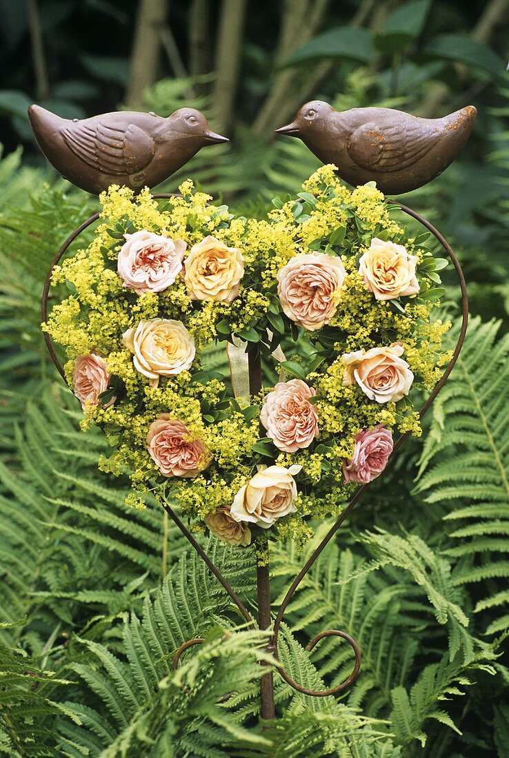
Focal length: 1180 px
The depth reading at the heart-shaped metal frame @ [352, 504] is 43.4 inches.
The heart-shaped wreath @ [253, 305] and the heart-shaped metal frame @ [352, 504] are 8.2 inches apart.
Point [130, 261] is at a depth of 40.5 inches.
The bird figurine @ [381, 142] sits 42.6 inches from the camera.
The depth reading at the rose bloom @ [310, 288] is 40.6 inches.
